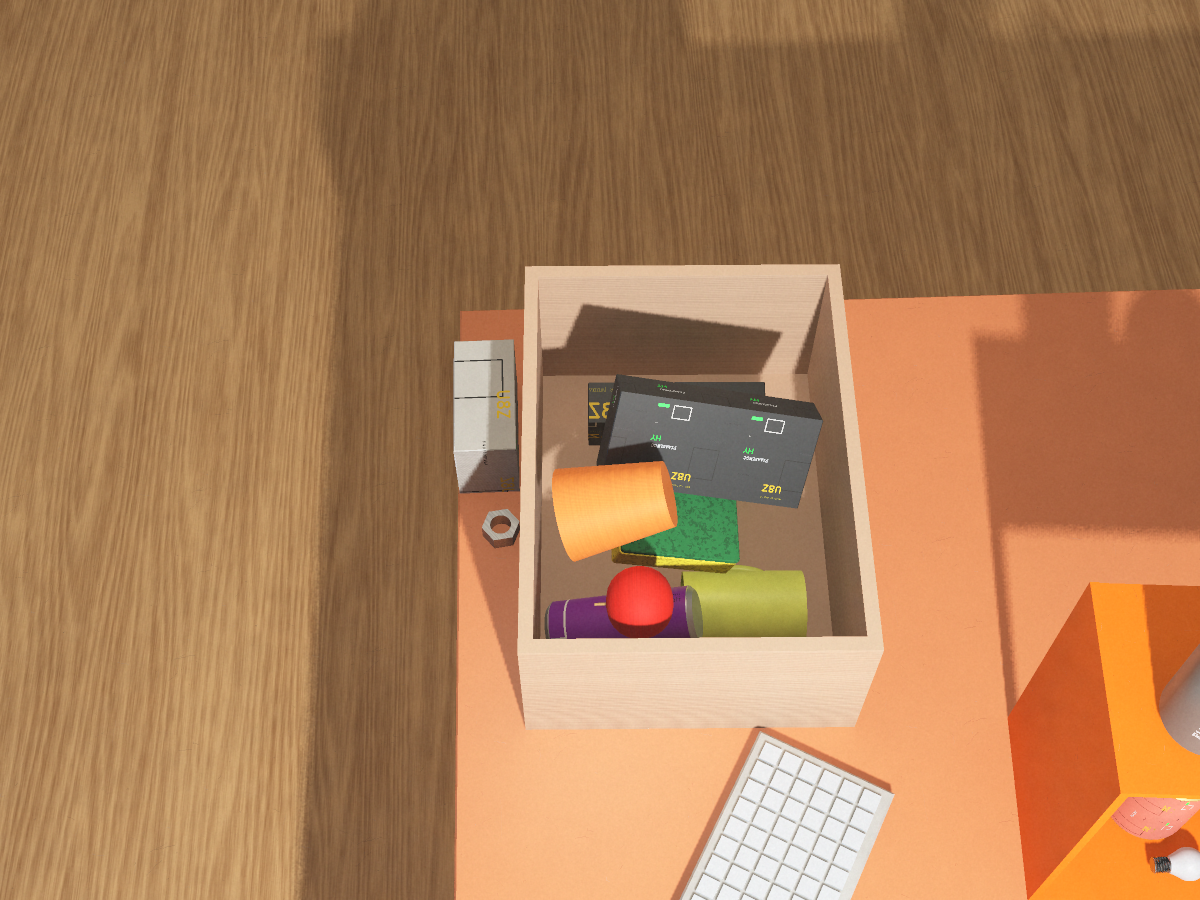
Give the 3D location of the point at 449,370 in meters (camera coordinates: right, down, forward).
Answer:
(-0.238, -0.126, 2.447)

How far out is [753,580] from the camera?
140.3cm

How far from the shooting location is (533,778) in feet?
4.538

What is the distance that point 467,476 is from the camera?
59.37 inches

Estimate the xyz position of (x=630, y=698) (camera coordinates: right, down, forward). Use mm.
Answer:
(27, 217, 1346)

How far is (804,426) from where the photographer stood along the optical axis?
1.365 m

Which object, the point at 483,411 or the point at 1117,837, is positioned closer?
the point at 1117,837

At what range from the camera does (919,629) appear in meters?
1.460

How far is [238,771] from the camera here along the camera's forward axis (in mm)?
2101

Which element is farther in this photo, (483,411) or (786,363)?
(786,363)

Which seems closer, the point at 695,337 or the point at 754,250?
the point at 695,337

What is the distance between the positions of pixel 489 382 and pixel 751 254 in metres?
1.151

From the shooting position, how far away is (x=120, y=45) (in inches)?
111.08

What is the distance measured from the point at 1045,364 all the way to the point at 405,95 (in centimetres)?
150.1

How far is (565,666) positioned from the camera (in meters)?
1.286

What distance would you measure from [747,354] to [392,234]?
45.66 inches

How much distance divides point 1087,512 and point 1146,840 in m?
0.332
